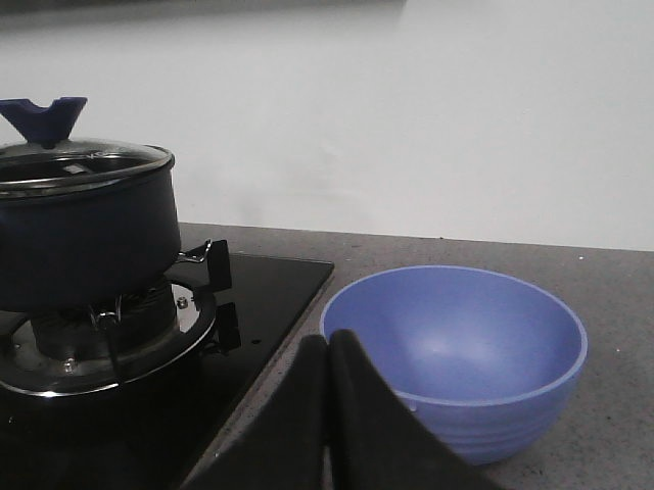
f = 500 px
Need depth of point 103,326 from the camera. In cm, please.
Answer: The distance between the lens and point 103,326 is 34.4 cm.
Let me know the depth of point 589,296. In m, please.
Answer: Point 589,296 sits 0.462 m from the camera.
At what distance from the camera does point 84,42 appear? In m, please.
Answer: Measured from the camera, point 84,42 is 0.635 m away.
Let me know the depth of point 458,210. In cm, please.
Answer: From the viewpoint of this photo, point 458,210 is 59.7 cm away.
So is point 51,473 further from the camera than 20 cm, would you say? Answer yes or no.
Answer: yes
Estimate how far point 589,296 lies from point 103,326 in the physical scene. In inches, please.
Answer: Going straight from point 103,326 to point 589,296 covers 16.1 in.
